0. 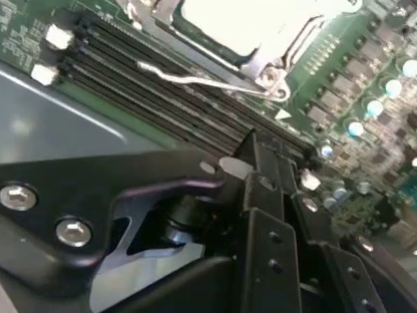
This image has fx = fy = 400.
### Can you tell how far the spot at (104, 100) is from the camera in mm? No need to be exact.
around 219mm

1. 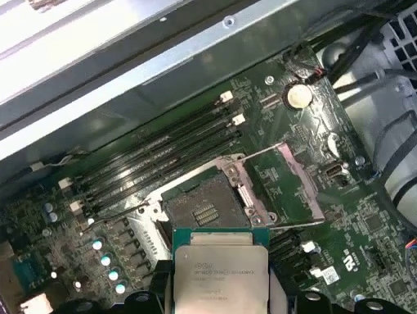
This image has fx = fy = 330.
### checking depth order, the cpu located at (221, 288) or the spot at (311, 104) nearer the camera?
the cpu located at (221, 288)

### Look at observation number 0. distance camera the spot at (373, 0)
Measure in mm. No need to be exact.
around 189mm

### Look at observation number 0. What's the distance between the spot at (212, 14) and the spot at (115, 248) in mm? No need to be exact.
around 129mm

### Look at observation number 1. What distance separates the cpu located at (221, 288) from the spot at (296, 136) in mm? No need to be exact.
around 162mm

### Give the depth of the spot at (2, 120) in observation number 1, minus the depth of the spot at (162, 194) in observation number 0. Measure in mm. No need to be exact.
23mm

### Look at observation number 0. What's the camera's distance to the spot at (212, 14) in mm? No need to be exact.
around 188mm

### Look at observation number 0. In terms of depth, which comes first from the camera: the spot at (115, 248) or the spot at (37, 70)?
the spot at (115, 248)

